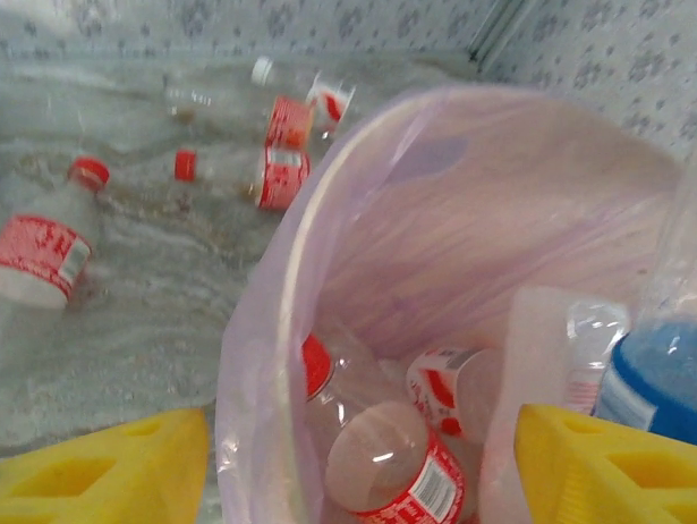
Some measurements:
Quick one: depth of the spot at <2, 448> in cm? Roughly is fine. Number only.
31

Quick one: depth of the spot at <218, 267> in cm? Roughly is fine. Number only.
43

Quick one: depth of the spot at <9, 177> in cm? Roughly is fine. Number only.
40

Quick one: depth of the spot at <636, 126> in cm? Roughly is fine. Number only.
67

